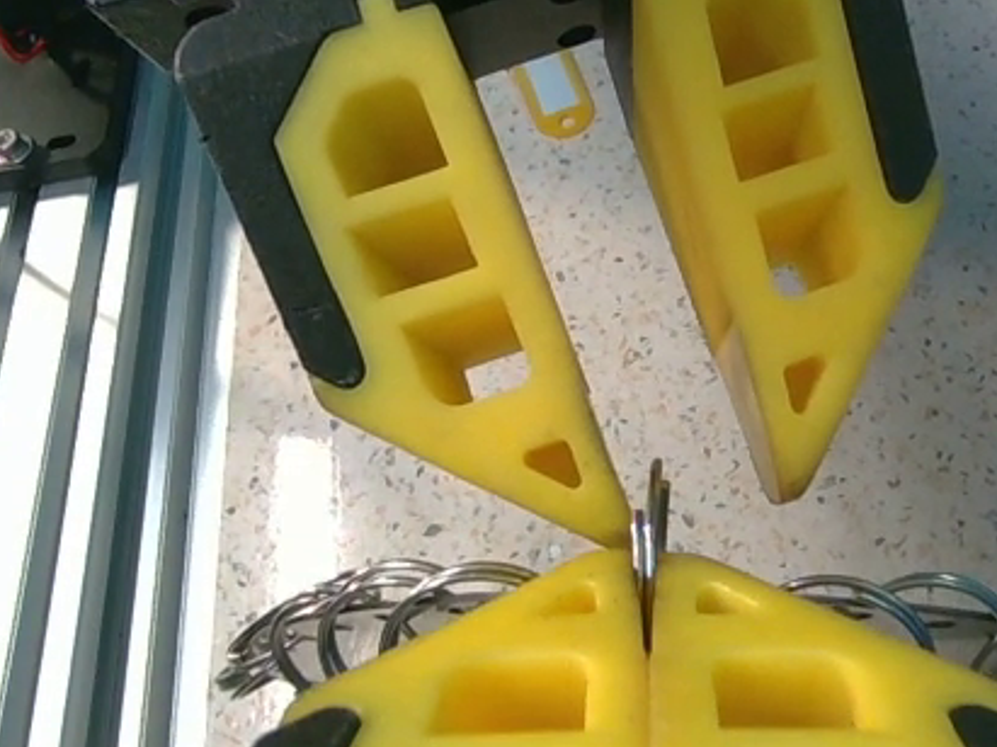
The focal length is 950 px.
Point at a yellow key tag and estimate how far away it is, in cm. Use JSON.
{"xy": [544, 105], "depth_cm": 35.2}
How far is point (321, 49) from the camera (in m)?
0.094
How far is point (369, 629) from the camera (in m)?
0.260
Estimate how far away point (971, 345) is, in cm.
28.8
